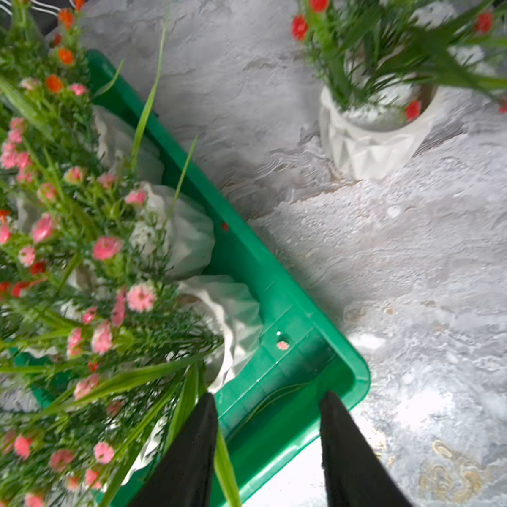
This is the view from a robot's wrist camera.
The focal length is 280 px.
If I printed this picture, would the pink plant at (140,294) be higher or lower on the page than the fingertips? In the picture, the pink plant at (140,294) appears higher than the fingertips.
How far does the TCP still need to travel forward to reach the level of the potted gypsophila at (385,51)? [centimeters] That'd be 15cm.
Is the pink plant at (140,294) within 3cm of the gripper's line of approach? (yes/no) no
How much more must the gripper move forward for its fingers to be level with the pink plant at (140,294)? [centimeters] The pink plant at (140,294) is 3cm ahead.
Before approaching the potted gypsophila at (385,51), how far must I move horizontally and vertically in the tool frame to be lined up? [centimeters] You'd move 7cm right and 11cm up.
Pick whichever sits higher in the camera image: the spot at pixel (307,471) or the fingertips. In the camera image, the fingertips appear higher than the spot at pixel (307,471).
